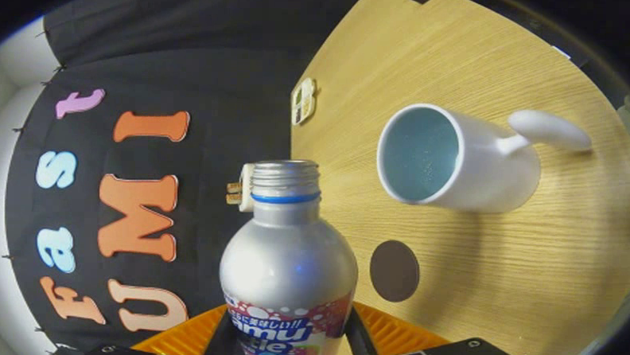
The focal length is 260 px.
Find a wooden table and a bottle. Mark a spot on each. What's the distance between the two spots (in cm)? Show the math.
Wooden table: pixel (481, 253), depth ≈ 13.6 cm
Bottle: pixel (286, 277), depth ≈ 9.5 cm
Offset in the image plane ≈ 13.5 cm
Depth offset = 13.6 − 9.5 = 4.1 cm
Distance = √(offset in the image plane² + depth offset²) = √(13.5² + 4.1²) = 14.1 cm
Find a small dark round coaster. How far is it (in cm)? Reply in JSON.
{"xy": [393, 271], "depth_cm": 23.2}
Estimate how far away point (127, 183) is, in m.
0.66
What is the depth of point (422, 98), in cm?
18.6
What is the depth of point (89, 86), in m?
0.58
